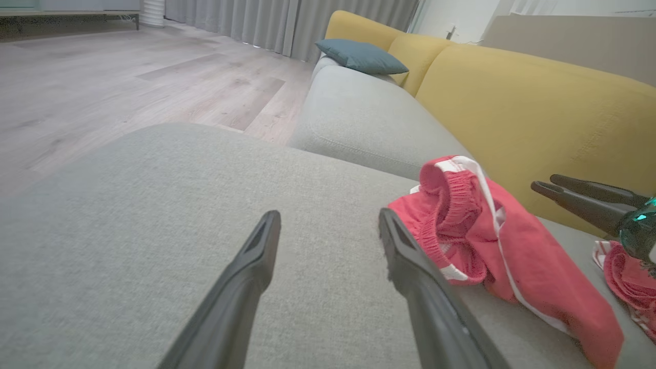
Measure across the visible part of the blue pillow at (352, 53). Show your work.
Real size ≈ 64.6 cm
Edge pixels: (316, 42), (408, 71)
Size in the image = √((408 − 316)² + (71 − 42)²) = 96 px
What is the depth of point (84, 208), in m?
0.214
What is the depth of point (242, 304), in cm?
6.7
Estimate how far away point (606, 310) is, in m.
0.197
